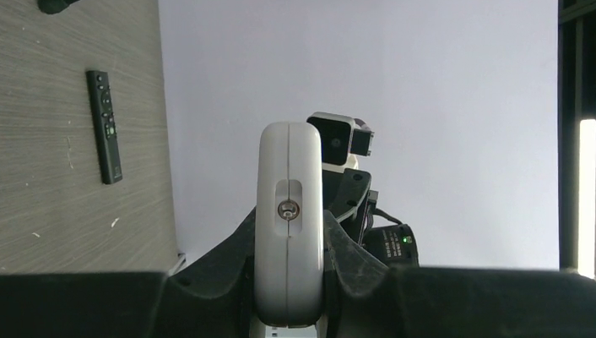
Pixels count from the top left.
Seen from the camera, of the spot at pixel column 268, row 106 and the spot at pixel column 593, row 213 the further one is the spot at pixel column 593, row 213.
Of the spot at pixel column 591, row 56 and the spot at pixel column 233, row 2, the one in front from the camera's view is the spot at pixel column 233, row 2.
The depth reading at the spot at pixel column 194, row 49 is 81 cm.
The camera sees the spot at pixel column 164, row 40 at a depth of 80 cm.
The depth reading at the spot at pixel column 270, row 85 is 83 cm.
